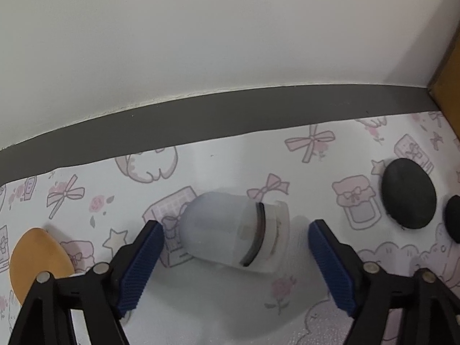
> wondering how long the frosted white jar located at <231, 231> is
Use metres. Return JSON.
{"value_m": 0.059}
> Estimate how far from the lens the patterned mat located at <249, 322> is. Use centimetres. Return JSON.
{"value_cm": 9.3}
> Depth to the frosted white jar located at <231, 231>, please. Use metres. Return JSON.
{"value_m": 0.104}
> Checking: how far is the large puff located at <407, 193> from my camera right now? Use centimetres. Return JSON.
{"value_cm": 11.4}
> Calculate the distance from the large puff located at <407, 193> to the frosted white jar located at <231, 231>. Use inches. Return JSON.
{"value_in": 4.6}
